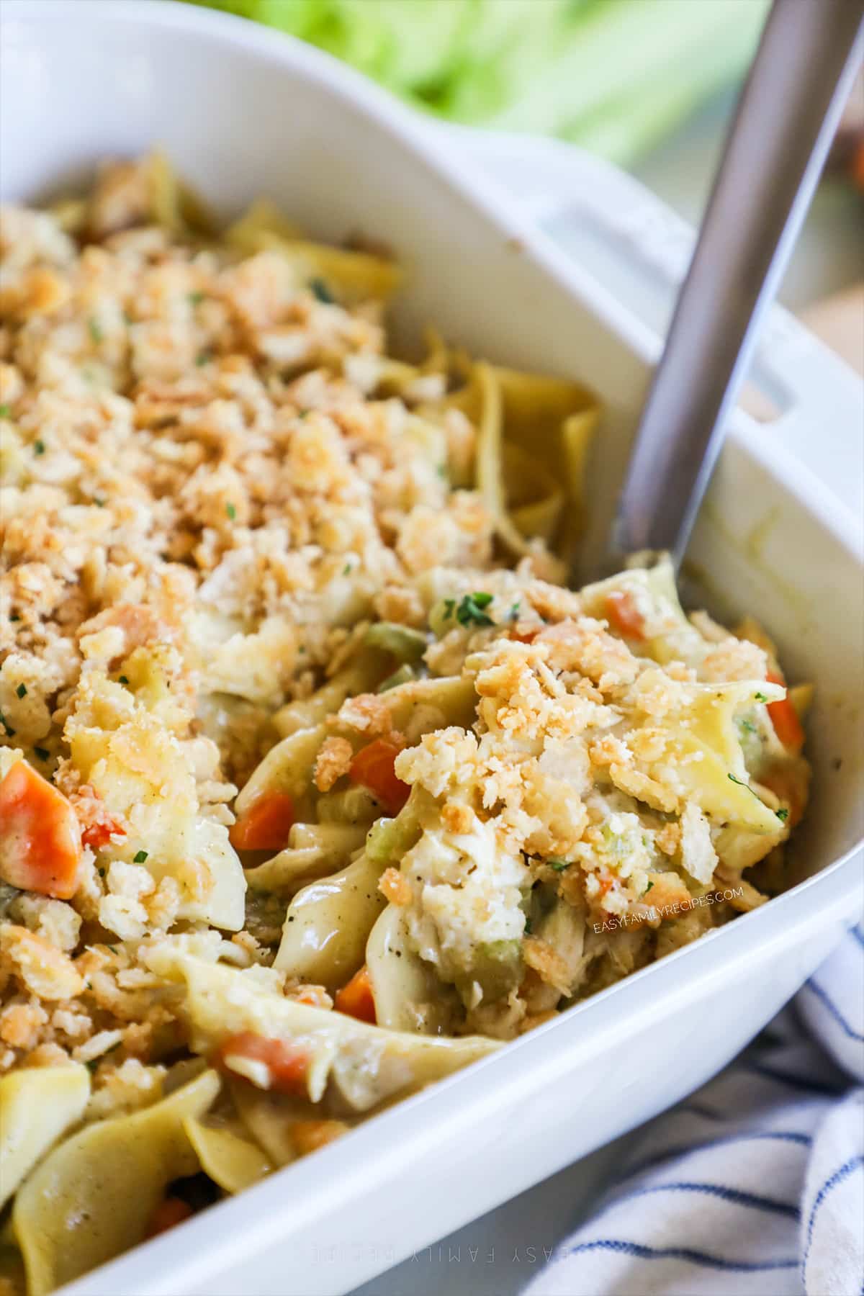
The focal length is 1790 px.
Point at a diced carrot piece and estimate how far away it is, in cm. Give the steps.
Position in the image: (271, 1058)
Edges: (225, 1042), (306, 1075)
Span in pixels = sqrt((306 - 225)**2 + (1075 - 1042)**2) = 87 px
Actual span ~ 1.4 cm
Depth = focal length * actual span / span in pixels = 1790 * 1.4 / 87 = 28.8 cm
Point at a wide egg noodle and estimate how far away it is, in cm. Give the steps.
Position in the image: (317, 1036)
Edges: (162, 968), (483, 1056)
Span in pixels = sqrt((483 - 162)**2 + (1056 - 968)**2) = 333 px
Actual span ~ 5.2 cm
Depth = focal length * actual span / span in pixels = 1790 * 5.2 / 333 = 28.0 cm
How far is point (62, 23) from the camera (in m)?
0.403
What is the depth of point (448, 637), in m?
0.335
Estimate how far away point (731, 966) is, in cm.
28.0
